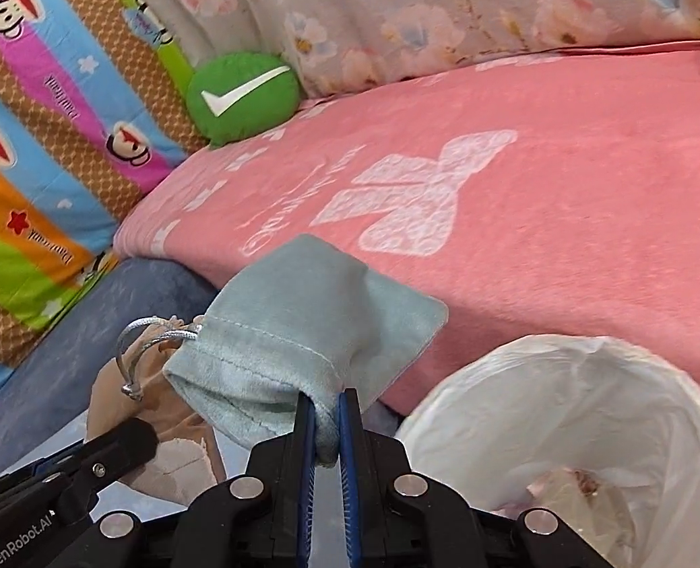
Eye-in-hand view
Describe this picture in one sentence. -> A black gripper holds a grey-blue drawstring pouch beside a bin with a white liner, with pink bedding and a green check-mark cushion behind.
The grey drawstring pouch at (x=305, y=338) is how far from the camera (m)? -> Looks like 0.129 m.
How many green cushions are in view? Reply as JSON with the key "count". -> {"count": 1}
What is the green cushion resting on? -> It is resting on a pink blanket with a white bow design.
